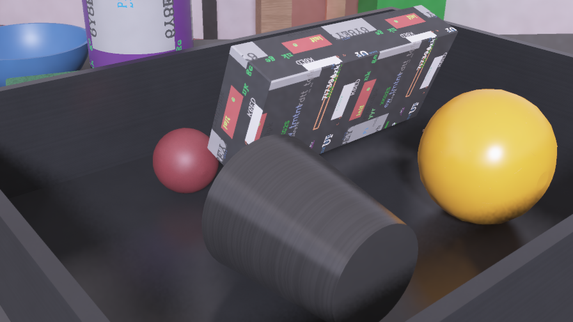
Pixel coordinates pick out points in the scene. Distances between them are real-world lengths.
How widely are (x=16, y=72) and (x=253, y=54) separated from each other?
278 millimetres

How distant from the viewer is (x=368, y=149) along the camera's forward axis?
1.573 ft

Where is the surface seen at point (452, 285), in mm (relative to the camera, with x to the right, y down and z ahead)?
(88, 67, 335)

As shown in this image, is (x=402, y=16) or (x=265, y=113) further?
(x=402, y=16)

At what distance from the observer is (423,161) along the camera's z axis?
1.224ft

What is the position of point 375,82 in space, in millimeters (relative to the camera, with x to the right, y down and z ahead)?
(58, -51, 409)

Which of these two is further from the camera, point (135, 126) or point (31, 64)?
point (31, 64)

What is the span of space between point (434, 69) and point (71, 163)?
26.3 centimetres

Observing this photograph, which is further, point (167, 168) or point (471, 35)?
point (471, 35)

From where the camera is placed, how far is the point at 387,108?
447 mm

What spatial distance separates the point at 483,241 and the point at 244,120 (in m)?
0.158

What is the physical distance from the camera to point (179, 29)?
0.508 metres

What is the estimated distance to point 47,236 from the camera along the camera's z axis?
0.370 metres

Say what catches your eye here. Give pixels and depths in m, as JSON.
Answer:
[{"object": "bowl", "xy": [41, 45], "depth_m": 0.626}, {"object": "box", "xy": [330, 81], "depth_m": 0.372}, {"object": "cup", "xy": [307, 232], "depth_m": 0.271}, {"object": "ball", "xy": [185, 161], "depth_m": 0.391}]

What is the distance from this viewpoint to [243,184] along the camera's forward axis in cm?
29.5

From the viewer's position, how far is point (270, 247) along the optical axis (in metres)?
0.280

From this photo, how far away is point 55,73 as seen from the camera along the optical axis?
1.725 ft

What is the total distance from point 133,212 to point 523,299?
0.789ft
